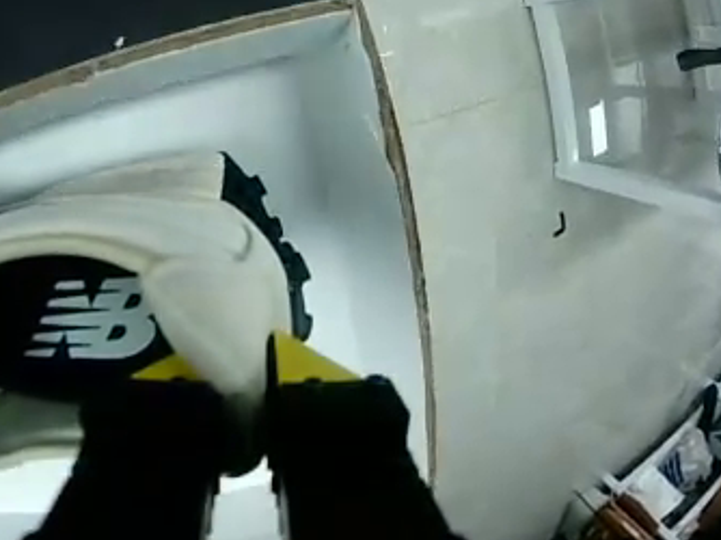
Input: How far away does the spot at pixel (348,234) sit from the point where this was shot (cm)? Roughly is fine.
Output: 23 cm.
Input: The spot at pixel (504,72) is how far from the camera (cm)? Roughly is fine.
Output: 114 cm.
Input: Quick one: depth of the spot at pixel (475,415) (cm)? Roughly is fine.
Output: 157 cm.
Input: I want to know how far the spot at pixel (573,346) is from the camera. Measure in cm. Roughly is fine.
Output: 166 cm.
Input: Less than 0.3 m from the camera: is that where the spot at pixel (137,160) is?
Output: Yes.
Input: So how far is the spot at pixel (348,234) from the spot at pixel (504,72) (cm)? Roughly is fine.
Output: 112 cm.
